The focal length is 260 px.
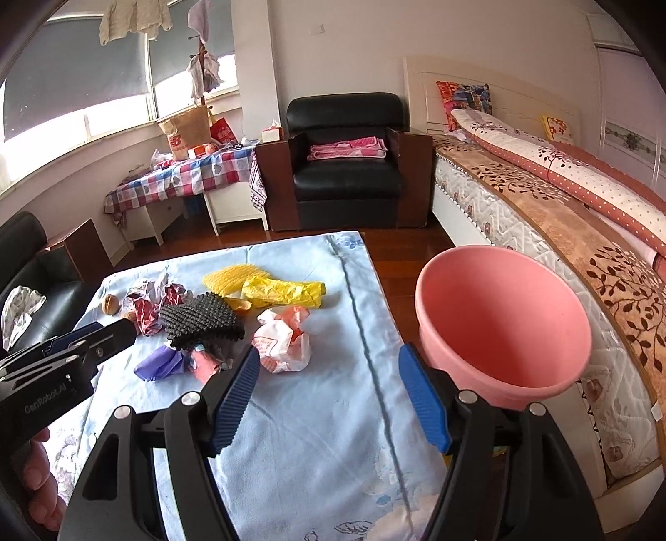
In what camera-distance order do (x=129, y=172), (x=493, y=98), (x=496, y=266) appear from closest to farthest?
(x=496, y=266)
(x=493, y=98)
(x=129, y=172)

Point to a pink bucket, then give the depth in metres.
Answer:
[499, 316], 0.339 metres

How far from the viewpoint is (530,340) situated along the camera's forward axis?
0.291 m

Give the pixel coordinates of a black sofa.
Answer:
[61, 304]

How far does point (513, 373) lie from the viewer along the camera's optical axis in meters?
0.328

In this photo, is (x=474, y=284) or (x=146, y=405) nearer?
(x=146, y=405)

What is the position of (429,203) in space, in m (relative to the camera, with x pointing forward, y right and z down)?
(1.344, 0.564, -0.456)

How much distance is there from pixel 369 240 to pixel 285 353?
119.4 centimetres

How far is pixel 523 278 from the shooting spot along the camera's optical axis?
290 millimetres

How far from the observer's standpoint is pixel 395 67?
4.330ft

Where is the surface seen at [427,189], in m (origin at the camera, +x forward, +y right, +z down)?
(1.234, 0.513, -0.499)

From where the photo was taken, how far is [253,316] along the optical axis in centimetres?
28.7

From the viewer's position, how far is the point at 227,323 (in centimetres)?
22.7

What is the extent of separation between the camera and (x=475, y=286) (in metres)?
0.333

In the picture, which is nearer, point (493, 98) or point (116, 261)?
point (493, 98)

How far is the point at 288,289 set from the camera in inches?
11.26

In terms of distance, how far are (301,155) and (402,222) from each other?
69.3 cm

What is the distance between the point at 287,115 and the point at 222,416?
1.873 meters

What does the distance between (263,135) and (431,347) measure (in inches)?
50.83
